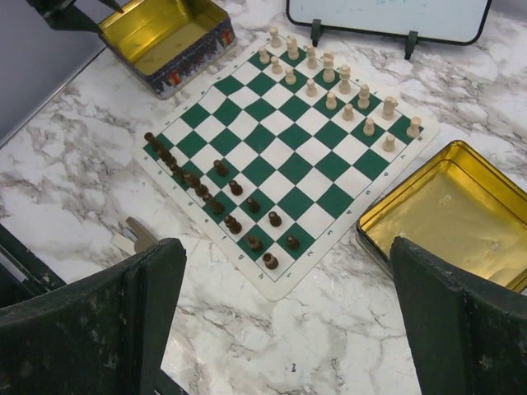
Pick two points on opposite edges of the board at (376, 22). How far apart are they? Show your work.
True size: about 28.8 cm
Opposite edges: (291, 22), (483, 22)
Size in the image = 483 - 291 = 192 px
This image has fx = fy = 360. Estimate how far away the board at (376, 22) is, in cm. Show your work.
Depth = focal length * true size / size in the image = 360 * 28.8 / 192 = 54.0 cm
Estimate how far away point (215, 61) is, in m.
0.601
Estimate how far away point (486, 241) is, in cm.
43.2
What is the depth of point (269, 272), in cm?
45.0
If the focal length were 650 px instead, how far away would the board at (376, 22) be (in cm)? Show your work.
Depth = focal length * true size / size in the image = 650 * 28.8 / 192 = 97.5 cm
